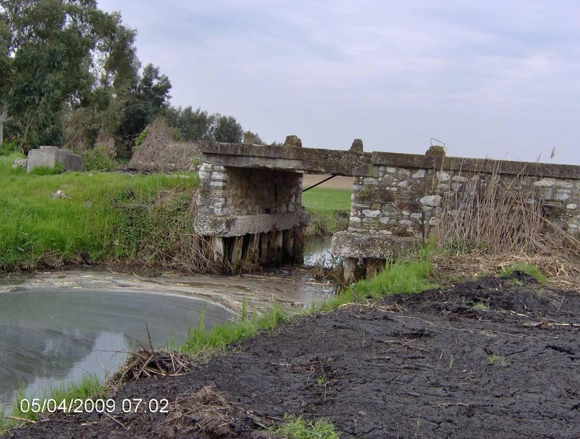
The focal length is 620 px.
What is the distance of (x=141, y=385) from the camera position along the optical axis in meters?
4.61

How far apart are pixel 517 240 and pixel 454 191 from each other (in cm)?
128

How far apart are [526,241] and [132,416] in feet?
24.9

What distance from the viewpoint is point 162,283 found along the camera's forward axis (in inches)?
435

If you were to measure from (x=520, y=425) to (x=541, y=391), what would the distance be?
0.69m

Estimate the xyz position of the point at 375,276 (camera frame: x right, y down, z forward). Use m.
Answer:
(1.21, 0.80, 8.74)

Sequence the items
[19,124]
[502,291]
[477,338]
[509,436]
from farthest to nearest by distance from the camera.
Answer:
[19,124]
[502,291]
[477,338]
[509,436]

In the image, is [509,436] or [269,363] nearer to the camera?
[509,436]

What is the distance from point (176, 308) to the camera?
925cm

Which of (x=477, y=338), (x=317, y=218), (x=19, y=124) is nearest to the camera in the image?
(x=477, y=338)

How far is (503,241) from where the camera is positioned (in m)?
9.89

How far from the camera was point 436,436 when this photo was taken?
12.4 feet

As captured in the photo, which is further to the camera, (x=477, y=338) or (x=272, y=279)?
(x=272, y=279)

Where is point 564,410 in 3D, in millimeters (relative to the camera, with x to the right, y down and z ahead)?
(1868, 1303, 4222)

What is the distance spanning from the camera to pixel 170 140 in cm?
1878

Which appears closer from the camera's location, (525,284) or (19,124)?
(525,284)

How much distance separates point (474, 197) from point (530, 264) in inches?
68.5

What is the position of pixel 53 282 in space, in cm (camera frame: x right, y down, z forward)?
(-406, 109, 1068)

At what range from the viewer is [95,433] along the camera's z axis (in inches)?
149

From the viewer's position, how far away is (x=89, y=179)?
14.4 meters

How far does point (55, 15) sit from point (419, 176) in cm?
2269

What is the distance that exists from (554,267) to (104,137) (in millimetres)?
24740

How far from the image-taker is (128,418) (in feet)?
13.2
